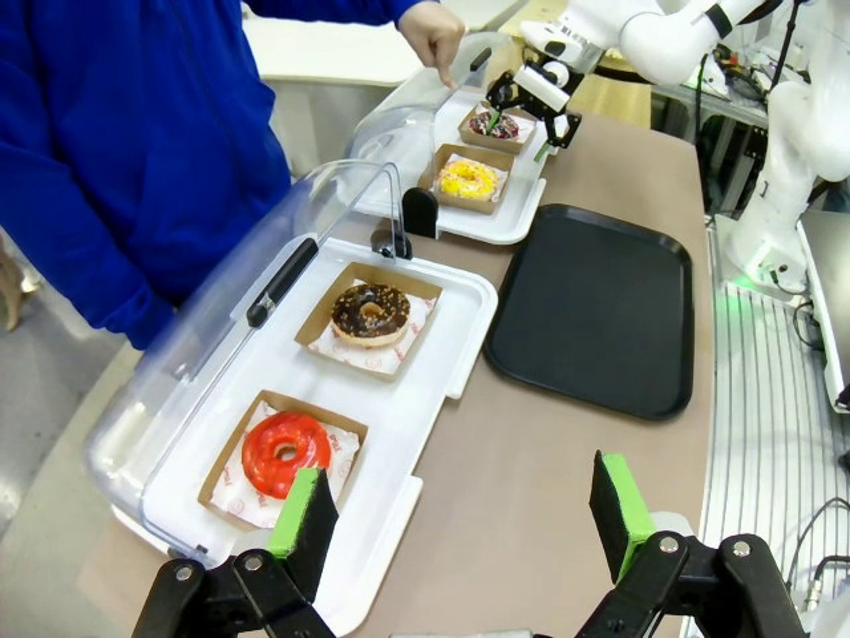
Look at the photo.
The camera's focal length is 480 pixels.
If I want to set a napkin beside the red donut @ (287, 431) on the side away from the yellow donut @ (465, 178), which side of the red donut @ (287, 431) is that in the image, left or right? left
If tape were laid horizontally from the left edge of the picture, which would it reach using less tape, the red donut @ (287, 431) or the yellow donut @ (465, 178)? the red donut
